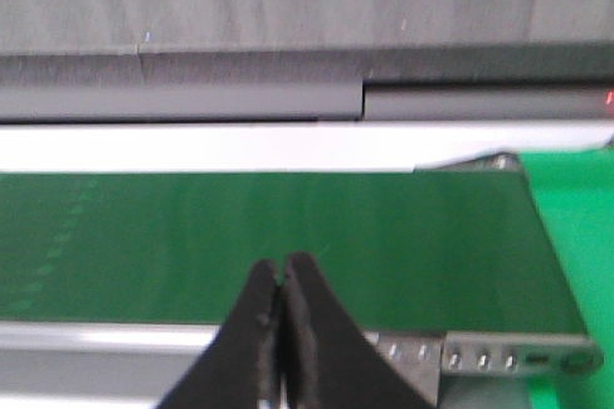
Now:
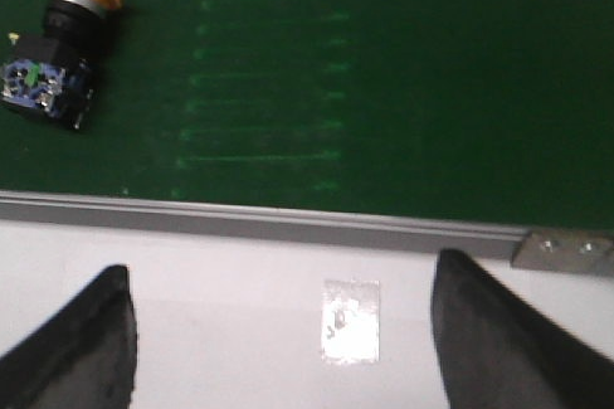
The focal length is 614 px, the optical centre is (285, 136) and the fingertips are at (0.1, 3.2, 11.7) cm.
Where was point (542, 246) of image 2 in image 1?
[390, 350]
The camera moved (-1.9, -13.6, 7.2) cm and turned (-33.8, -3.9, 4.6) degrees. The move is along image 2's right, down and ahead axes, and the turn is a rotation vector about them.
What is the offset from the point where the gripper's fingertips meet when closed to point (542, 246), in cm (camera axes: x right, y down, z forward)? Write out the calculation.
In image 1: (390, 350)
Lens distortion: small
Without the rotation = (390, 350) rotated by (33.8, 3.9, -4.6) degrees = (434, -34)
Shift in y = -34 - 246 = -280 px
Pixels from centre = -34 - 136 = -170 px
Depth = (focal length × move down - pixels from centre × move ahead) / shift = (614 × (-13.6) - (-170) × 7.2) / (-280) = (-8350.4 - (-1224)) / (-280) = -7126.4 / (-280) = 25.5 cm
Right of the camera = (x - centre x) × depth / focal length = (542 - 285) × 25.5 / 614 = 10.7 cm
Down from the camera = (y - centre y) × depth / focal length = (246 - 136) × 25.5 / 614 = 4.6 cm
From the fingertips = (right, down, depth) - fingertips = (10.7, 4.6, 25.5) - (0.1, 3.2, 11.7) = (10.6, 1.4, 13.8) cm
Between the fingers? no
